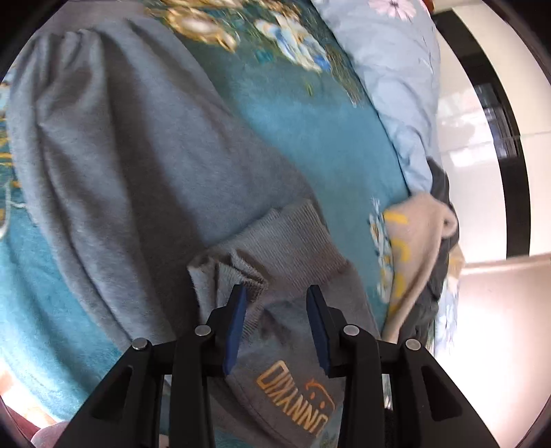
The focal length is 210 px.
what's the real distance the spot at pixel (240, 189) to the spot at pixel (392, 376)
around 152mm

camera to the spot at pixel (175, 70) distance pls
around 128mm

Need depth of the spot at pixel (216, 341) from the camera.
around 72mm

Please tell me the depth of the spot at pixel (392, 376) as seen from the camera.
around 61mm

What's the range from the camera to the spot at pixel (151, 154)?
around 121mm

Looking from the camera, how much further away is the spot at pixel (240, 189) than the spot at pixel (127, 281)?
around 63mm

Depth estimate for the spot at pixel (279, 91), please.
around 213mm

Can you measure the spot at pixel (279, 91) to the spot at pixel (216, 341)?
around 259mm

